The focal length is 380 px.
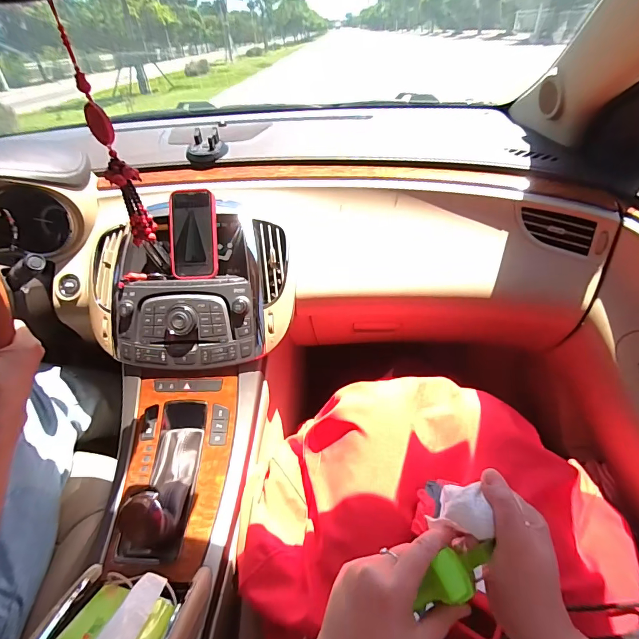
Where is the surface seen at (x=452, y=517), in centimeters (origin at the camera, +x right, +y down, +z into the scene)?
(11.4, 16.9, 32.7)

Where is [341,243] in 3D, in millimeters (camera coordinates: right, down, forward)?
(40, -140, 699)

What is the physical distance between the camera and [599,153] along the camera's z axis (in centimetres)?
64.1

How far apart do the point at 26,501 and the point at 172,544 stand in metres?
0.254

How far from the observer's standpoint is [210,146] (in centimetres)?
75.7

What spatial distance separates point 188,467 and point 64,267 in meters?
0.437

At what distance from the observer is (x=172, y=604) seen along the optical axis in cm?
46.3

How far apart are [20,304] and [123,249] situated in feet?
0.661

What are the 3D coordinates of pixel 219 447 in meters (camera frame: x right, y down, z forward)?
(-0.166, 0.212, 0.635)

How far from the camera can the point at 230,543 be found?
57.0 cm

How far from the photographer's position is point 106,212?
0.749 metres

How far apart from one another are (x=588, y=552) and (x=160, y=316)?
2.264ft

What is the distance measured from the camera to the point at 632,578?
0.433 m

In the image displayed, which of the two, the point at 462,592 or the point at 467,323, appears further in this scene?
the point at 467,323

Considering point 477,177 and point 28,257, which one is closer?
point 28,257

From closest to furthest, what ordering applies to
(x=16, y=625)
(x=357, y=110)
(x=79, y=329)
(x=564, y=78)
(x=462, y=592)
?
(x=462, y=592) < (x=16, y=625) < (x=564, y=78) < (x=79, y=329) < (x=357, y=110)

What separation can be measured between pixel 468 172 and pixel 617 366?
0.392 meters

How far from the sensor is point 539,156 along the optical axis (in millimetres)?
663

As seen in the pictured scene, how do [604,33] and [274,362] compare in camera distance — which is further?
[274,362]

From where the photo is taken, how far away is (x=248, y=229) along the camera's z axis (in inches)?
26.84

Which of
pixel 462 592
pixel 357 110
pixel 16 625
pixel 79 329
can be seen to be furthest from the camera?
pixel 357 110

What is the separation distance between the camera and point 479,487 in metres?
0.330

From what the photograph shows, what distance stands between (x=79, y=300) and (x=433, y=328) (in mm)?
673
